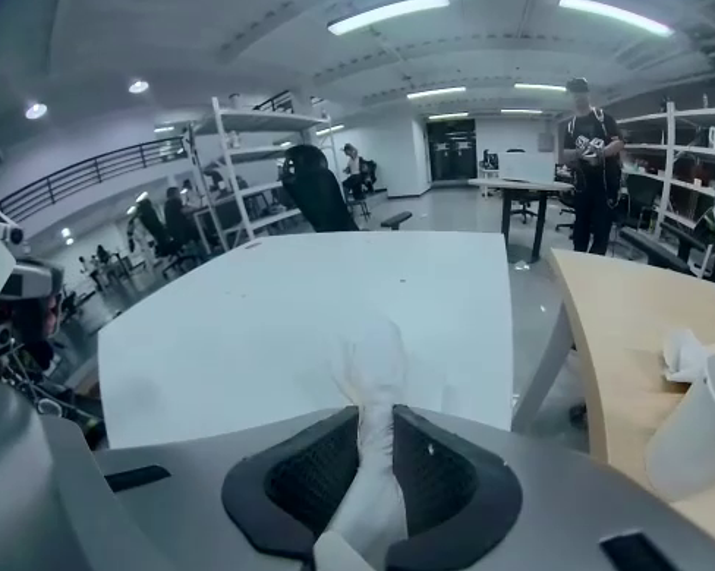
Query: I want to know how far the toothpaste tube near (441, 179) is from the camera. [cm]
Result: This photo doesn't show any toothpaste tube.
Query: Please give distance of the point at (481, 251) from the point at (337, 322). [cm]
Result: About 27.4 cm.
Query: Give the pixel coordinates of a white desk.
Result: (290, 322)
